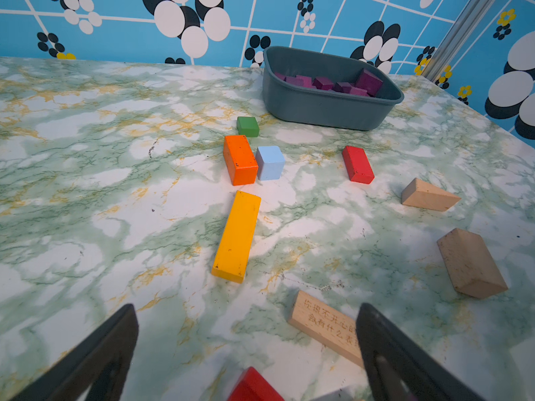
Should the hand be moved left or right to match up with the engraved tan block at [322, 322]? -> Right.
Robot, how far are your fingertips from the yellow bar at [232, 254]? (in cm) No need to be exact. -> 12 centimeters.
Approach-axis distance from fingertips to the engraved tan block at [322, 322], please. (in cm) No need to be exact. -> 6 centimeters.
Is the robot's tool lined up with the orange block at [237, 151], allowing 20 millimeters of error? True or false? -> True.
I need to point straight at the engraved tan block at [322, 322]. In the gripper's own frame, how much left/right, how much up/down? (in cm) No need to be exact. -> 7 centimeters right, 9 centimeters down.
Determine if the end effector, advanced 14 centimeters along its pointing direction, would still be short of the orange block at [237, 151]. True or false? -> True.
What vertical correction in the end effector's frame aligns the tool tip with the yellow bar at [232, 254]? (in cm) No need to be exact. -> 6 centimeters down.
